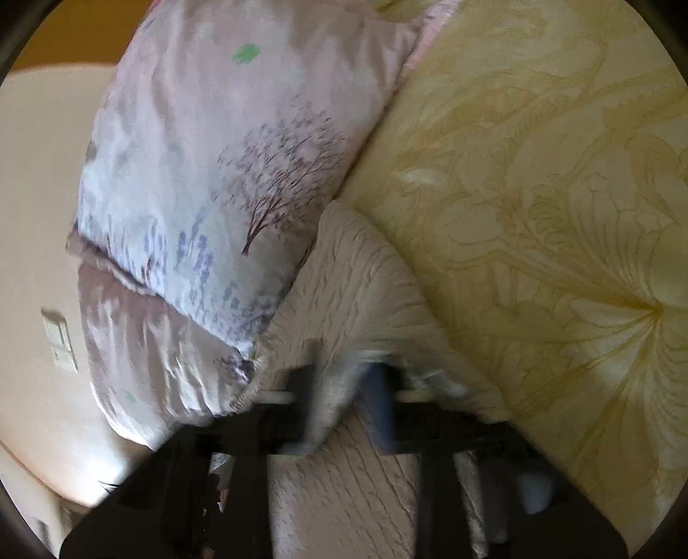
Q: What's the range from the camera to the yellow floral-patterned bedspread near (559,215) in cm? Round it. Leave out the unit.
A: 8
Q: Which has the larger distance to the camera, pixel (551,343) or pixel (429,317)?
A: pixel (429,317)
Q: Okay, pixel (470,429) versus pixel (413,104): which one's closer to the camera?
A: pixel (470,429)
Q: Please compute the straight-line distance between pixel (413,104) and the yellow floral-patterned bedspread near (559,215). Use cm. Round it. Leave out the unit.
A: 15
